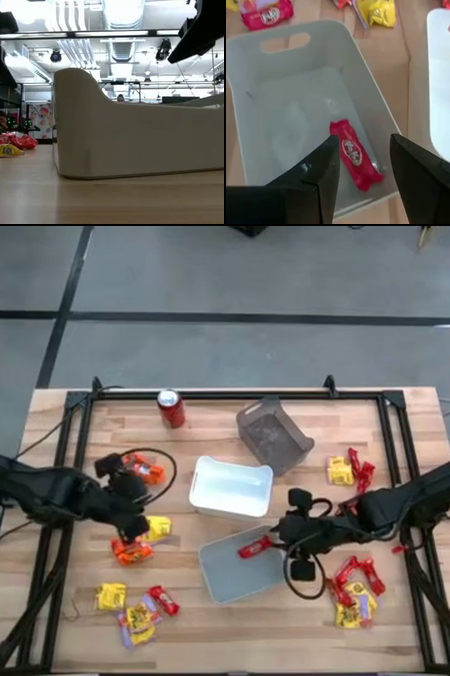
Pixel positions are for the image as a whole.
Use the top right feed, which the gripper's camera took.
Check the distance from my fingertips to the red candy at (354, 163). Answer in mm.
Looks like 118 mm.

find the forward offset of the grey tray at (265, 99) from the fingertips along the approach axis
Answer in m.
It's 0.154 m.

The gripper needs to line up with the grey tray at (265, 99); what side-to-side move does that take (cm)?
I'd say 12.2 cm left.

